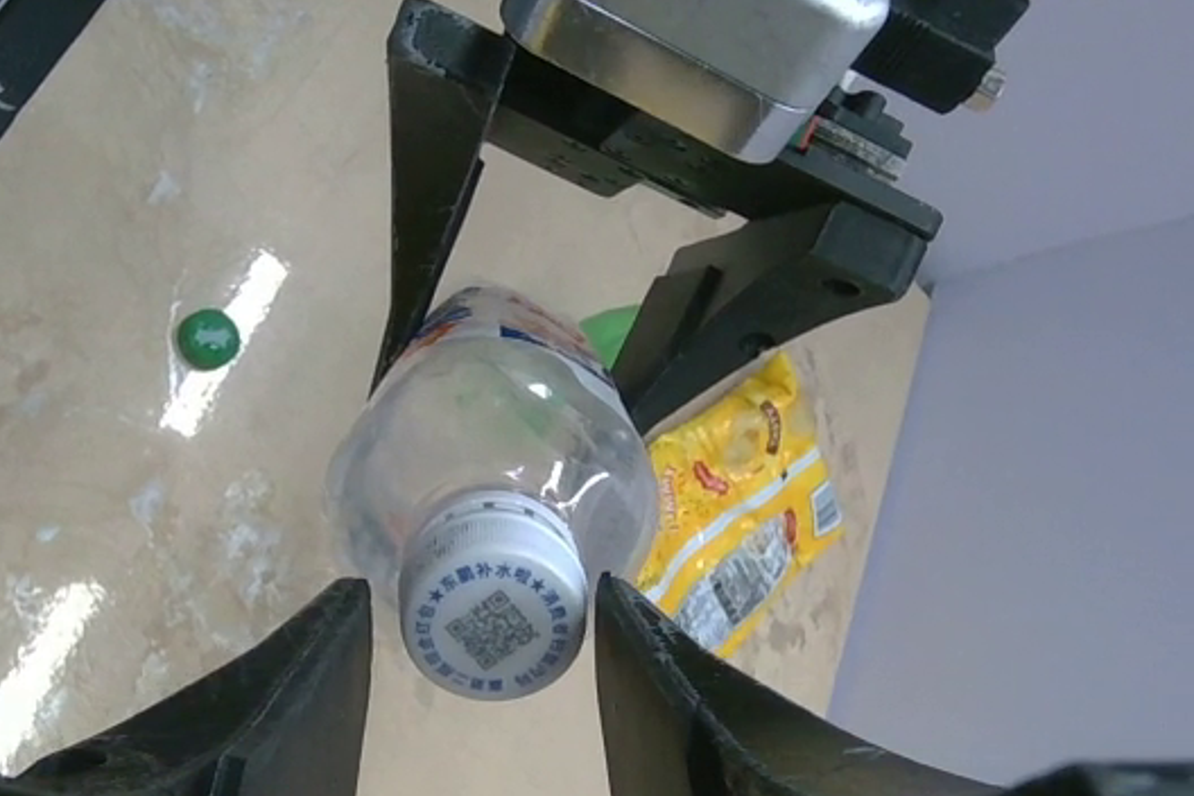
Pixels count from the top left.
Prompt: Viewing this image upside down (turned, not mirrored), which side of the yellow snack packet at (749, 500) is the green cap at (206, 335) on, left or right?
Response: right

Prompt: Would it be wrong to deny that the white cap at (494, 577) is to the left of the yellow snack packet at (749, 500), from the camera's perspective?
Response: yes

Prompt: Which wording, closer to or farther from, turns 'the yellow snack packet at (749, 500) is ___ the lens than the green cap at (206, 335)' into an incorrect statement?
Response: closer to

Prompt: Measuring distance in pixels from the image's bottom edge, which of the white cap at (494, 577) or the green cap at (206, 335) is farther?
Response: the green cap

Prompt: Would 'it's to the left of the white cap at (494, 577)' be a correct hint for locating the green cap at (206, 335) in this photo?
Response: yes

